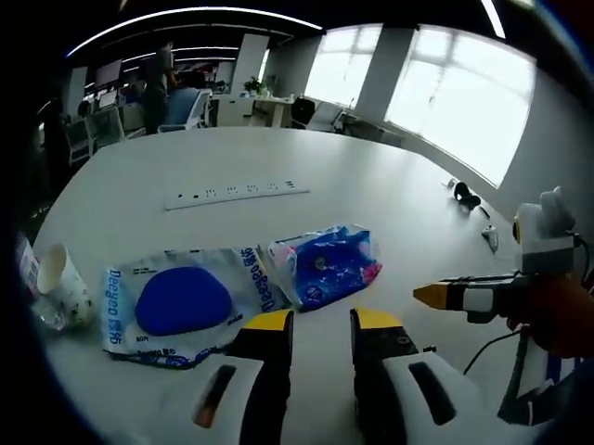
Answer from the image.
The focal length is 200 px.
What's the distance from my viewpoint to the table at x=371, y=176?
The camera is 60.0 centimeters from the table at x=371, y=176.
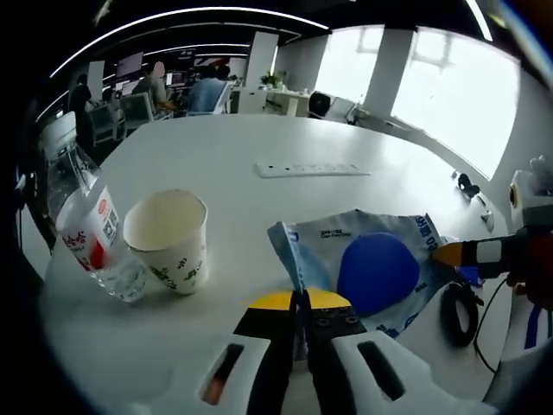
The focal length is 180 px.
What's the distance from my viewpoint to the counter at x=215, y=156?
The camera is 36.9 centimeters from the counter at x=215, y=156.
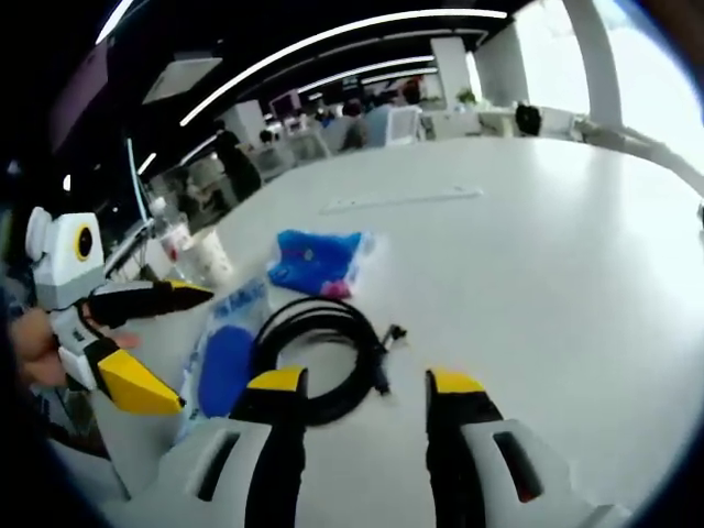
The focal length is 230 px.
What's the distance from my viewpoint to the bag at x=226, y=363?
The camera is 18.4 centimeters from the bag at x=226, y=363.
